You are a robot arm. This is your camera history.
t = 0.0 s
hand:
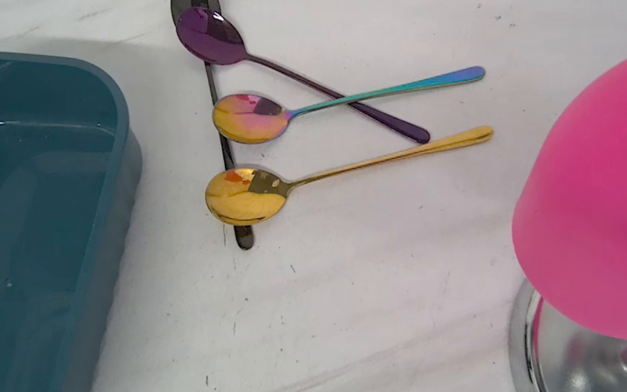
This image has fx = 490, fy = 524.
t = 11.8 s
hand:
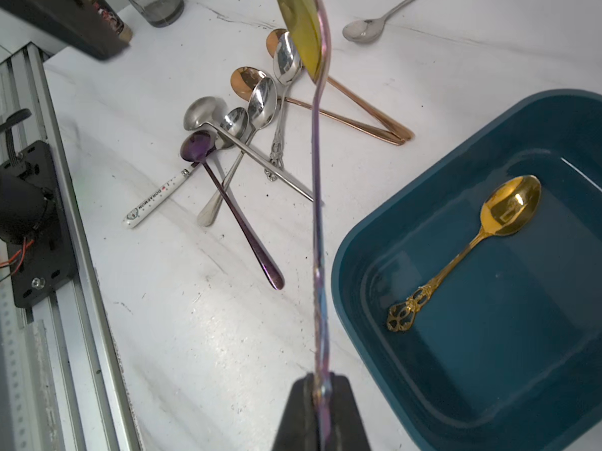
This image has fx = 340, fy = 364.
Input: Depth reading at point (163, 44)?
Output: 0.469m
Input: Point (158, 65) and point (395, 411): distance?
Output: 0.468m
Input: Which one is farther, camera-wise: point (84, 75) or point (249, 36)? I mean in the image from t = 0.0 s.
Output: Point (249, 36)
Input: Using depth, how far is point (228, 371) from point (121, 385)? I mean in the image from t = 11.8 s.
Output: 0.111m
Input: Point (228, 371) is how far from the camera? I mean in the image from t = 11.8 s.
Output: 0.311m
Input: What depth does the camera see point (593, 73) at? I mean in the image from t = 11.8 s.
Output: 0.296m
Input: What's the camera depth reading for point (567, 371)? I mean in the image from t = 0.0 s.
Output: 0.289m
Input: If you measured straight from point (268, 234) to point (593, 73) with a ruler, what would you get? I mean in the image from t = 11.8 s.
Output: 0.342m
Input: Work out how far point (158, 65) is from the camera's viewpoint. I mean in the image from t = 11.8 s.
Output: 0.458m
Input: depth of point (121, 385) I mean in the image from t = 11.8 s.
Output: 0.339m
